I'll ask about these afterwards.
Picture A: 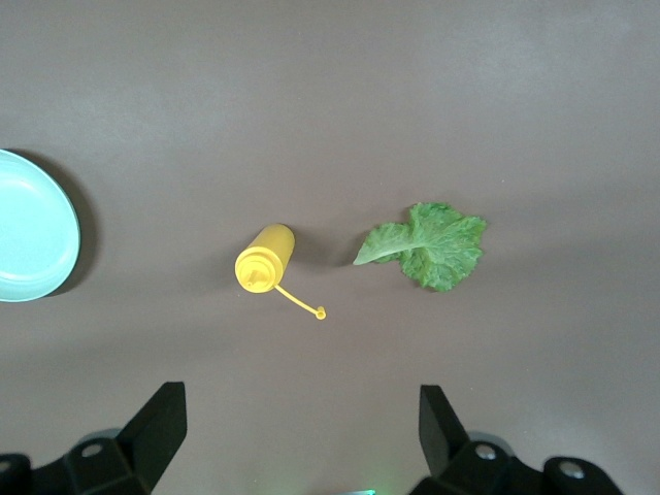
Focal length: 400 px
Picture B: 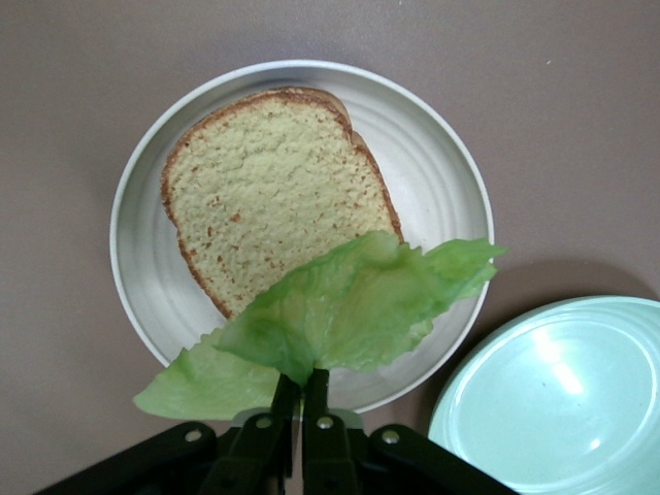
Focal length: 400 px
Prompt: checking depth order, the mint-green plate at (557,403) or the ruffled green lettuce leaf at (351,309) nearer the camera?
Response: The ruffled green lettuce leaf.

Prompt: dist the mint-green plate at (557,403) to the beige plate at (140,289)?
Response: 27.8 centimeters.

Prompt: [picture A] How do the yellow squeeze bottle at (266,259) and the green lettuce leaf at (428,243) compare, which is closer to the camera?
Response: The yellow squeeze bottle.

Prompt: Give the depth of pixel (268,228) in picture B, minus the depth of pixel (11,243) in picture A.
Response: -31.8 centimeters.

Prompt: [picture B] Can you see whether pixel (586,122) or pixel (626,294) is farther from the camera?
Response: Pixel (626,294).

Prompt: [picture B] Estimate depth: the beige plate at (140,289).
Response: 21.4 centimeters.

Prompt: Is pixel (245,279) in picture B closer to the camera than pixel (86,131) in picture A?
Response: Yes.

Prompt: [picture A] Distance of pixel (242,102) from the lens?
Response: 48.5 centimeters.

